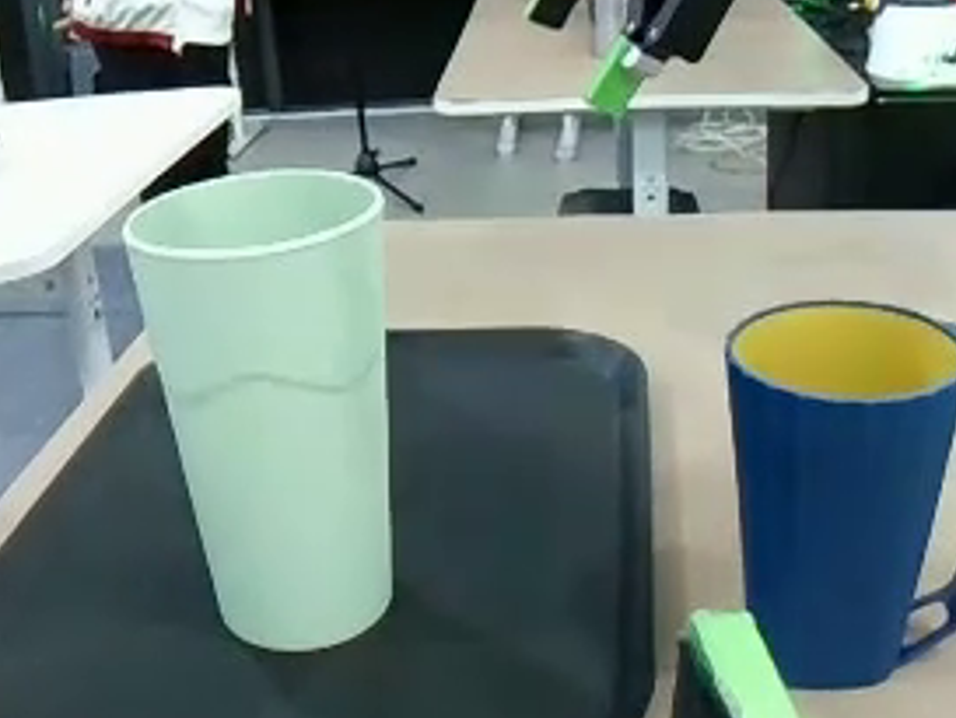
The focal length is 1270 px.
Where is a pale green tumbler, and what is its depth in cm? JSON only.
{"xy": [260, 271], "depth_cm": 38.3}
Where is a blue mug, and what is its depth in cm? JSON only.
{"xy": [880, 453], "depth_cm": 35.0}
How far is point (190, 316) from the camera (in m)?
0.395
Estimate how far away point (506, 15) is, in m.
2.221
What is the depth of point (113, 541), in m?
0.535
